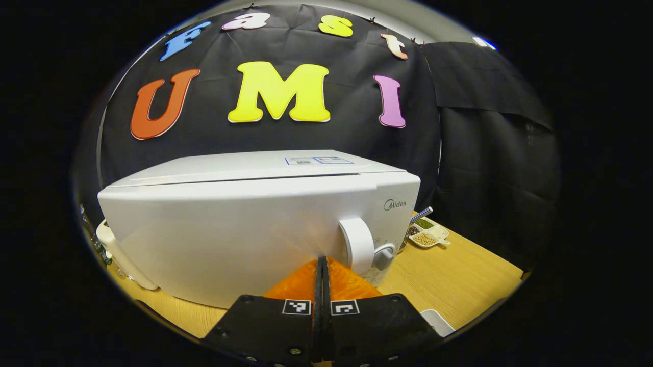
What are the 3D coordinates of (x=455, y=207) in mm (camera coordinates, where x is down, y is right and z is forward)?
(136, 731, 693)

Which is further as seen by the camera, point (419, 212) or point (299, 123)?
point (419, 212)

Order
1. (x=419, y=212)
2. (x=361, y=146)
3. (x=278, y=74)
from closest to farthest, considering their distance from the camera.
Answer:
(x=278, y=74), (x=361, y=146), (x=419, y=212)

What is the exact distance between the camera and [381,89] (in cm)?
55.2

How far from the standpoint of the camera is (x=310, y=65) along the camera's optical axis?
1.458 ft

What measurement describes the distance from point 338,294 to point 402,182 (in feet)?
0.40

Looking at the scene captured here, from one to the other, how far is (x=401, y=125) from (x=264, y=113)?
1.849 ft

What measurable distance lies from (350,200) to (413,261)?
319mm

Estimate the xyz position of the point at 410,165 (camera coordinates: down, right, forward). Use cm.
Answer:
(-10.9, 39.9, 68.8)

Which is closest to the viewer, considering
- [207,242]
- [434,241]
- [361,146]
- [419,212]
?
[207,242]

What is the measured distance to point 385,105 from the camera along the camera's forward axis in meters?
0.57

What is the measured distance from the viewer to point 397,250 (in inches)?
7.24

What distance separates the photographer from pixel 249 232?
10.8 centimetres

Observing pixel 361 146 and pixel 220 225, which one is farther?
pixel 361 146

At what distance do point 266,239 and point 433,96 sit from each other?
104.8cm

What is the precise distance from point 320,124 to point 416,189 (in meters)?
0.45

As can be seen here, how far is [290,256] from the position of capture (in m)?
0.12

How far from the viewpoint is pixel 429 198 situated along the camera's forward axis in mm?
796

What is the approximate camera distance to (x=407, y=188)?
148mm

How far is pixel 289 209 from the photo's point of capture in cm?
11.3

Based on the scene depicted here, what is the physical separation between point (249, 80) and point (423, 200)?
1.00m

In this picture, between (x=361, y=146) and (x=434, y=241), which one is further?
(x=361, y=146)

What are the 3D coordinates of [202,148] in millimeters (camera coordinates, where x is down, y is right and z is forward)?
(-130, -378, 385)
